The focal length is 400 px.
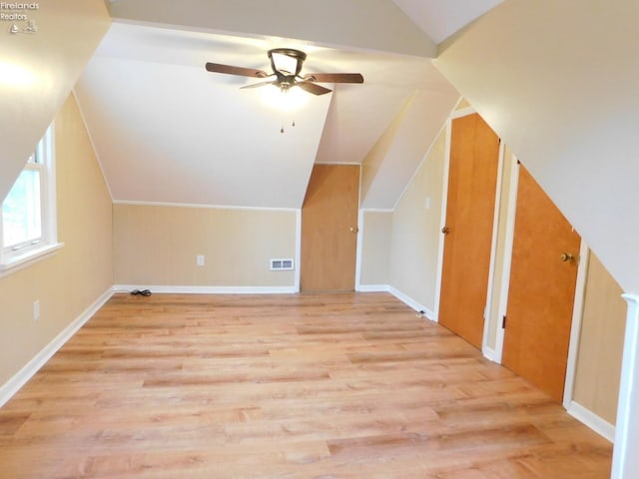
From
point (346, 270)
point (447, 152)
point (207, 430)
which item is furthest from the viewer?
point (346, 270)

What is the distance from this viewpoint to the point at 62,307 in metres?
3.08

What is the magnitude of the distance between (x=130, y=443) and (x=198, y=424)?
1.08 ft

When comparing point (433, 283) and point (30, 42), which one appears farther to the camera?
point (433, 283)

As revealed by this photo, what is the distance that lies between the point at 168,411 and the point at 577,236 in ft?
8.41

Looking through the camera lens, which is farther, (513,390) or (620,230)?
(513,390)

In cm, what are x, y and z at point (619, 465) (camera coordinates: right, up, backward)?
(113, -85, -151)

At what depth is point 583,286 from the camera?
2318mm

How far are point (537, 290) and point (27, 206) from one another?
11.4ft

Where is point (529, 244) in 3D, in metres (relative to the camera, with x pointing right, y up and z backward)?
(1.44, -0.04, -2.76)

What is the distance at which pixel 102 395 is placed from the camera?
2375 mm

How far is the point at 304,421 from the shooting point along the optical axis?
7.22 ft

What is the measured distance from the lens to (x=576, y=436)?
2158mm

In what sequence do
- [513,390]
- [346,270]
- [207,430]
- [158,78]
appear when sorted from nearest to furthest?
[207,430]
[513,390]
[158,78]
[346,270]

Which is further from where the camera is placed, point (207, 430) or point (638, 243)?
point (207, 430)

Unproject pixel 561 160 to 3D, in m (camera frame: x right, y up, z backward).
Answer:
(0.87, 0.28, -1.44)

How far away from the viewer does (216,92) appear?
130 inches

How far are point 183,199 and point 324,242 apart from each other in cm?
172

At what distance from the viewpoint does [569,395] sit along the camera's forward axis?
2412mm

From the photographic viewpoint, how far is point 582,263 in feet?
7.61

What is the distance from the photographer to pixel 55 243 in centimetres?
293

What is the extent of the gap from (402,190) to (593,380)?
2843 mm

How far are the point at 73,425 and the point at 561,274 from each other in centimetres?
290
